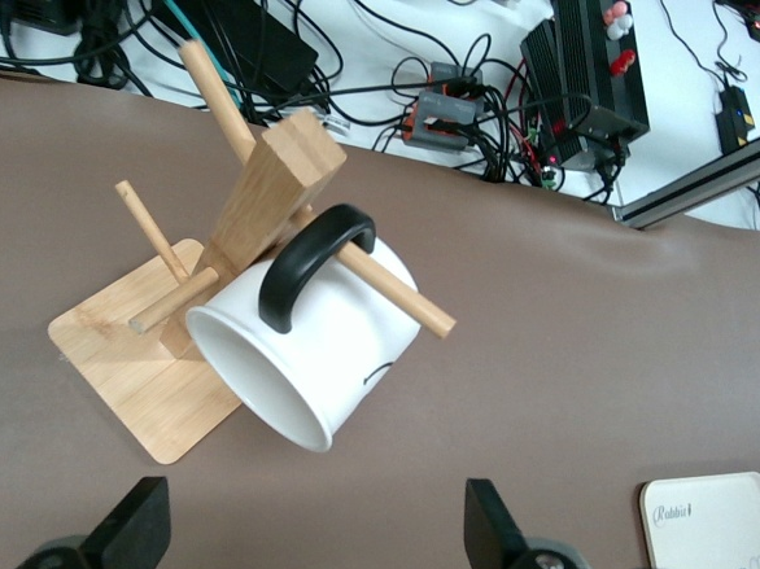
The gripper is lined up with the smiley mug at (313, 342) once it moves 0.005 m left and 0.046 m up.
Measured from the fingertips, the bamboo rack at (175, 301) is 0.139 m away.
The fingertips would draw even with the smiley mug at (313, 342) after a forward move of 0.055 m.
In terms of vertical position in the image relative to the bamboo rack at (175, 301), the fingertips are further down.
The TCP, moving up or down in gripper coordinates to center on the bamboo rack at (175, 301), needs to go 0.062 m up.
